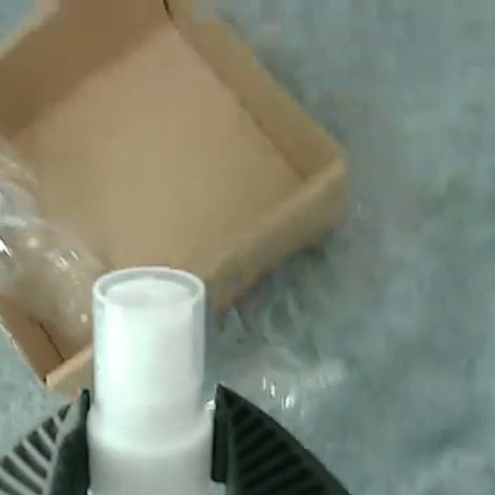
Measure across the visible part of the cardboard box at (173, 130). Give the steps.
True span: about 12.7 cm
Edges: (71, 224), (254, 57)
Apparent span = sqrt((254 - 71)^2 + (224 - 57)^2) = 248 px
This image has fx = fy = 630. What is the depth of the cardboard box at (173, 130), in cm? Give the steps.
Distance = focal length * true span / apparent span = 630 * 12.7 / 248 = 32.3 cm
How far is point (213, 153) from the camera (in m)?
0.341
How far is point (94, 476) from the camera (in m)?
0.124
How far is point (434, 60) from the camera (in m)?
0.329
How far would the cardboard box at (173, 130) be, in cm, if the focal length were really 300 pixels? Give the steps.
Distance = focal length * true span / apparent span = 300 * 12.7 / 248 = 15.4 cm
